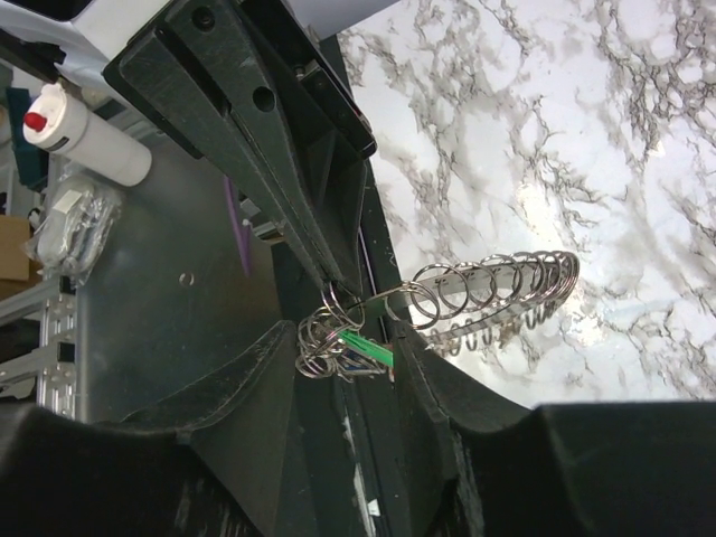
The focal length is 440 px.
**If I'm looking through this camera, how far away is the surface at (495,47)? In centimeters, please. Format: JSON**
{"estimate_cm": 56}

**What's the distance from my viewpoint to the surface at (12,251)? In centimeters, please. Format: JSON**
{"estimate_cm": 172}

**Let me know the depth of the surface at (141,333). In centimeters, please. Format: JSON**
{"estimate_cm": 65}

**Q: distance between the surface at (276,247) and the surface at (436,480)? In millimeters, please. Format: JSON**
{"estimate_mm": 556}

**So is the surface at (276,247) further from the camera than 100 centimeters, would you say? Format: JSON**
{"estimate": false}

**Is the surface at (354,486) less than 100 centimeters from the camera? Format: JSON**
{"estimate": true}

